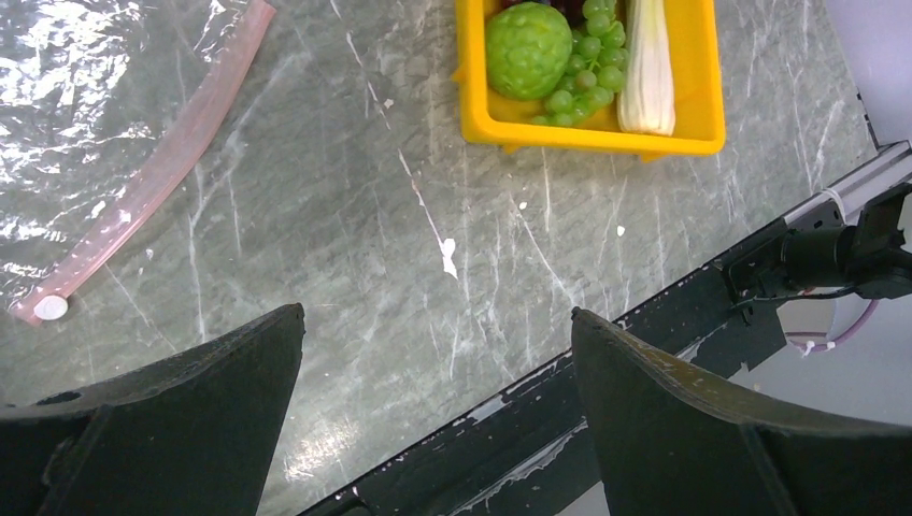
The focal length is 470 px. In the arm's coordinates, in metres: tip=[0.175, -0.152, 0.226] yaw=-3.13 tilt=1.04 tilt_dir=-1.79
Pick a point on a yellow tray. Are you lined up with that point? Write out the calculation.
Yellow tray: at (698, 123)
Spot straight below the gripper: (342, 313)
Offset right in the image: about 0.298 m
Offset up in the image: about 0.172 m
Image right, in the arm's axes = (cos(yaw), sin(yaw)) = (cos(-3.13), sin(-3.13)) = (-1.000, -0.012)
Image up, in the arm's axes = (-sin(yaw), cos(yaw)) = (0.012, -1.000)
Move = offset right * image right + offset up * image up = 0.298 * (-1.000, -0.012) + 0.172 * (0.012, -1.000) = (-0.296, -0.176) m
New position = tip + move = (0.175, -0.152) + (-0.296, -0.176) = (-0.121, -0.328) m
Distance to move = sqrt((-0.296)^2 + (-0.176)^2) = 0.344 m
Lined up (within 0.02 m)? 0.344 >= 0.02, so no
